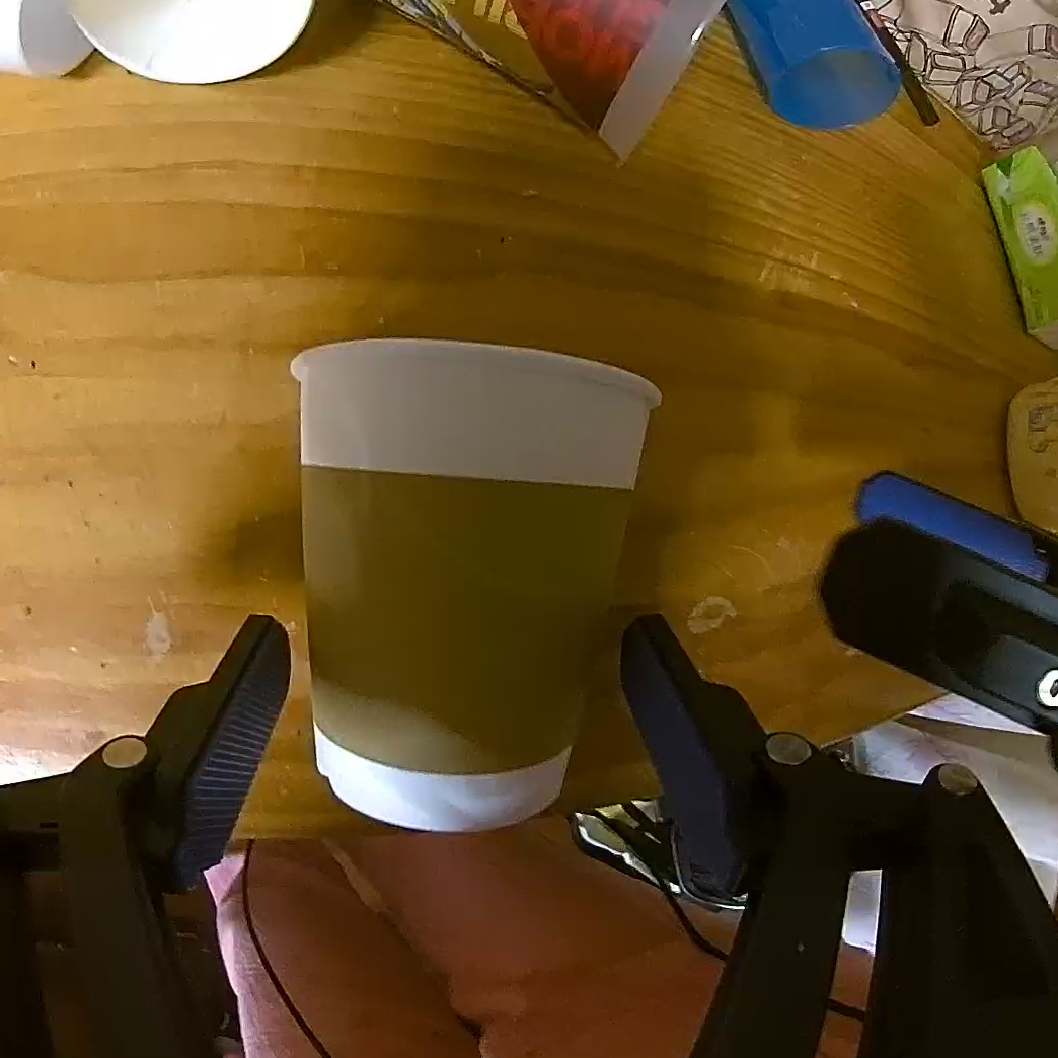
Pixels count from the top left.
Operator: Before I do anything, I need to know how wide the cup at (x=467, y=477) is.
Robot: 0.056 meters
